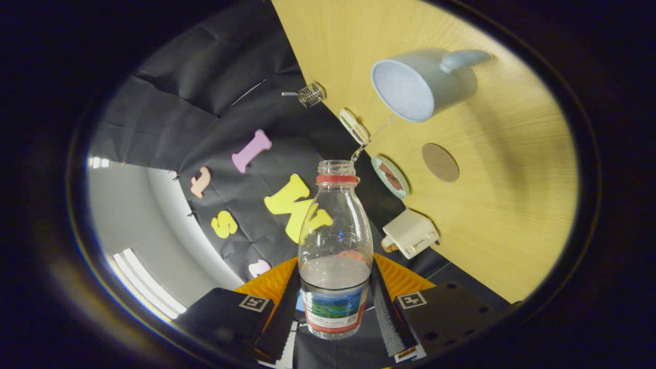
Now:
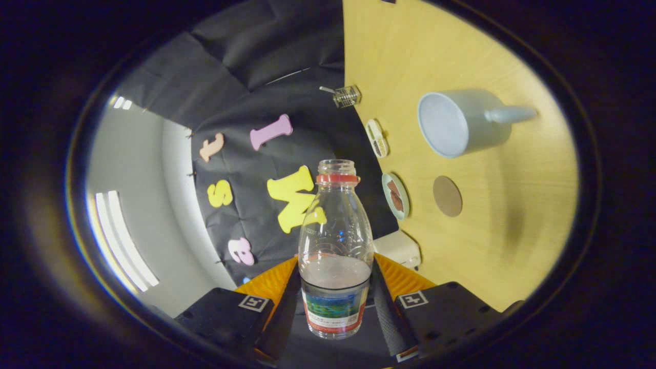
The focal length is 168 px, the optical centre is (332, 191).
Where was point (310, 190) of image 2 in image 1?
[308, 196]
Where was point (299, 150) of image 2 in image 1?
[284, 161]
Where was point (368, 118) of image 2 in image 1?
[339, 109]
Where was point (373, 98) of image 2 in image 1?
[336, 89]
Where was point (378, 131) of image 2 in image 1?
[353, 119]
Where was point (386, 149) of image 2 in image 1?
[366, 134]
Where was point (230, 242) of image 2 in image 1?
[250, 266]
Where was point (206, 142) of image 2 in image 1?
[193, 179]
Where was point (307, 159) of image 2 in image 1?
[294, 166]
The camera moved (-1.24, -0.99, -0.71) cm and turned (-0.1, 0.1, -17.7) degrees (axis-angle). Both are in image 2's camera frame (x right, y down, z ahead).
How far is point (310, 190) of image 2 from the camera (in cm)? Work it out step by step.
Same point in image 1: (308, 196)
Lens distortion: small
Corrected for the turn = (308, 196) rotated by (0.1, -0.1, 17.7) degrees = (307, 188)
Shift in x = 307 − 310 = -3 px, too small to triangulate
Estimated depth ≈ 87.8 cm
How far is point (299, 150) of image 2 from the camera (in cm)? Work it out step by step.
Same point in image 1: (284, 161)
Lens distortion: too large to triangulate
Estimated depth ≈ 87.6 cm
